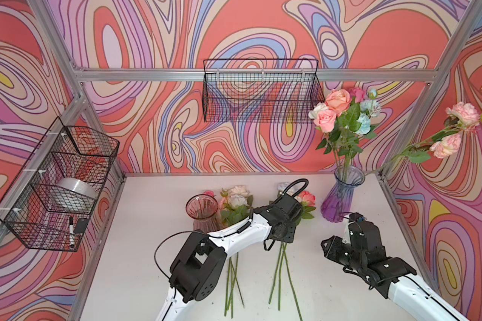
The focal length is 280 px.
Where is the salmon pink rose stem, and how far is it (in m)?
(338, 101), 0.779 m
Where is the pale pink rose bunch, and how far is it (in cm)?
(461, 117), 67.1 cm
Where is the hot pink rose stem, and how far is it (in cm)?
(358, 94), 88.1 cm
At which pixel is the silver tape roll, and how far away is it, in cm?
(71, 187), 75.1 cm
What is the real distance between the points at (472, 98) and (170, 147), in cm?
104.0
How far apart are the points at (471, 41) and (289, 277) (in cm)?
89.8
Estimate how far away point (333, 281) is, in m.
0.932
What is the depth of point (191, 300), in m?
0.581
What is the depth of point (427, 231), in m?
1.015
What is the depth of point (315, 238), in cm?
101.9
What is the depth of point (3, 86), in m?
0.655
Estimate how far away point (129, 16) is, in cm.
80.9
